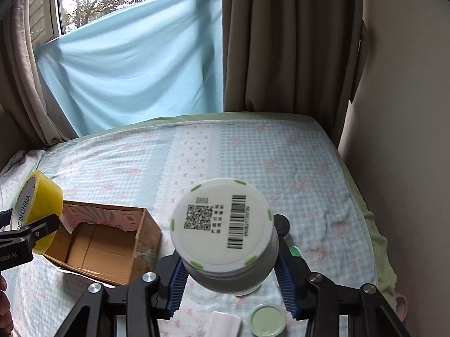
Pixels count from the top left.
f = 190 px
**Question:** To crop the white bottle at (223, 225) out of the photo while keeping the pale green lid, which edge should you trim from: bottom or top?
**Answer:** Top.

**Question:** If arms enter from the left and right edges of the photo and the nearer arm always does the grasp, should the right arm take the box at (143, 237)?
**Answer:** No.

